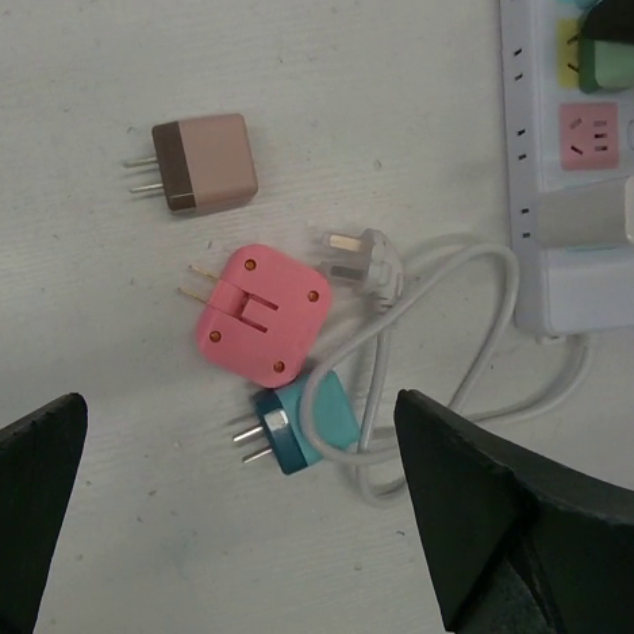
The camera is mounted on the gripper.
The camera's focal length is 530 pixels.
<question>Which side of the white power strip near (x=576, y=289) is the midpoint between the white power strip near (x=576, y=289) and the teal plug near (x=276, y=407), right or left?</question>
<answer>Left.</answer>
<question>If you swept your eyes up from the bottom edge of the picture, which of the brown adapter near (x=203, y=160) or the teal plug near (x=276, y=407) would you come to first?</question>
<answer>The teal plug.</answer>
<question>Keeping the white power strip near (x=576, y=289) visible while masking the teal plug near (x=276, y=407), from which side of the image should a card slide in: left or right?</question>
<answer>Left.</answer>
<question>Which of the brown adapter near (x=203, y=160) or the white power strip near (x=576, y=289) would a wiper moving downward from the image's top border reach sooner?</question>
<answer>The brown adapter.</answer>
